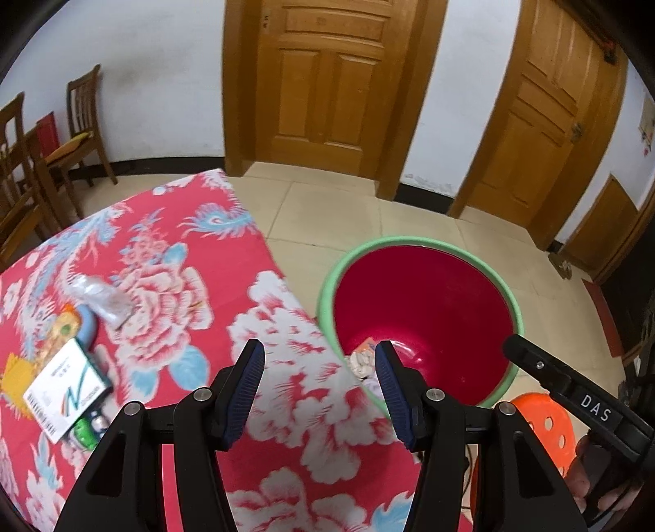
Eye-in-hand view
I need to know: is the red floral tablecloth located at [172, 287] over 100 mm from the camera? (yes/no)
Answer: Yes
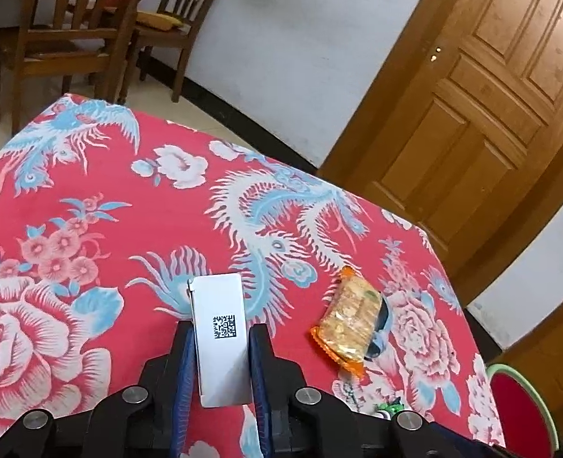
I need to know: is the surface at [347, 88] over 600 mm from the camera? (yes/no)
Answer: Yes
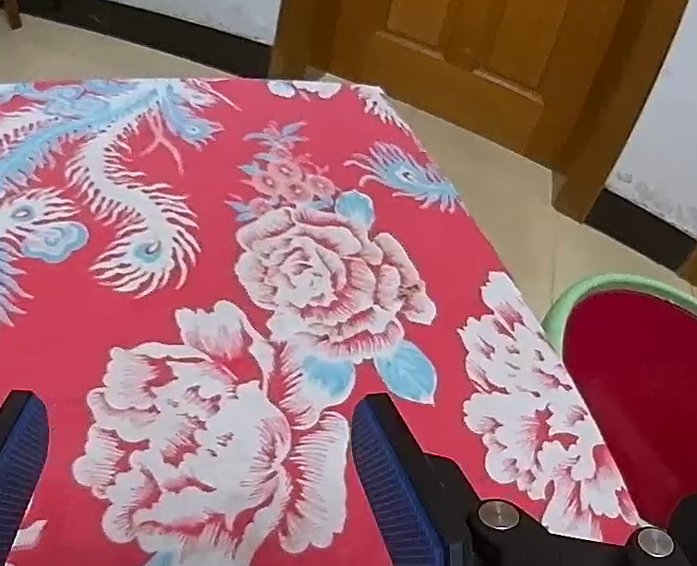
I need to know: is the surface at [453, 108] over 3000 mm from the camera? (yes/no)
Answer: No
